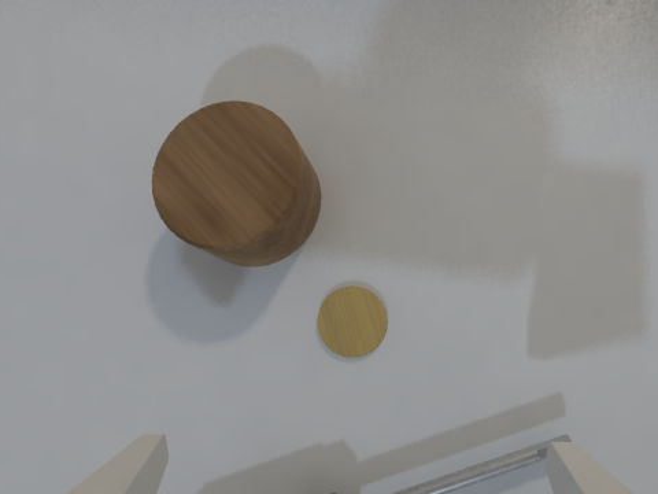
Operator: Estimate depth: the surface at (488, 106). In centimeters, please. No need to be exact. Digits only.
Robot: 18
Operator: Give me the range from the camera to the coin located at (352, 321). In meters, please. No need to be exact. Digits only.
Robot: 0.17
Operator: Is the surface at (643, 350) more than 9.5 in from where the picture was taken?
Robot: No
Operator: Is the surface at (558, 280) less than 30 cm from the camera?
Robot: Yes
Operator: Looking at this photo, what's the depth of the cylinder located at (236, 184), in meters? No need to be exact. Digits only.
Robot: 0.16
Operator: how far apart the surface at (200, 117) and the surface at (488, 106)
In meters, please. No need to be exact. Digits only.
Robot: 0.10
